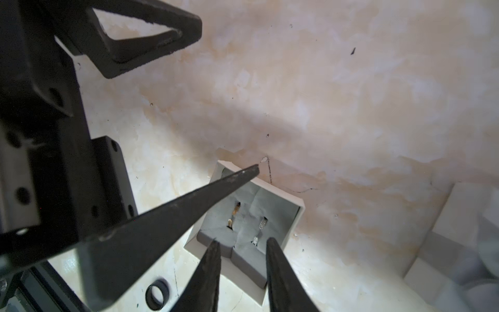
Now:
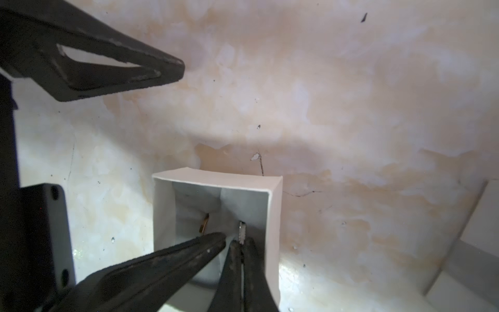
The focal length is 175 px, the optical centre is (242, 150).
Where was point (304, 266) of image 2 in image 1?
[303, 250]
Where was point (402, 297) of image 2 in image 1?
[385, 279]
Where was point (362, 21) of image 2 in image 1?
[352, 53]
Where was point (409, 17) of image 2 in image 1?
[389, 51]
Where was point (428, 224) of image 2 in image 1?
[406, 218]
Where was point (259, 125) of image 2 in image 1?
[267, 134]
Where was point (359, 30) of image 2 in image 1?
[349, 60]
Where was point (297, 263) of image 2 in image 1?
[297, 248]
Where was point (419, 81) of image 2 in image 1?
[398, 102]
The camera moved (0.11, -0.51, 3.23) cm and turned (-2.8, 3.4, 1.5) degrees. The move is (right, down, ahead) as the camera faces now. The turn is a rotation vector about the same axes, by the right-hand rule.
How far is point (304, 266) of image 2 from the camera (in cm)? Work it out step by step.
Match in image 1: (303, 250)
Lens distortion: small, but non-square pixels can throw off triangulation
Estimated depth ≈ 12.2 cm
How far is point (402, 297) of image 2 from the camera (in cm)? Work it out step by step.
Match in image 1: (385, 279)
Lens distortion: small, but non-square pixels can throw off triangulation
Estimated depth ≈ 10.9 cm
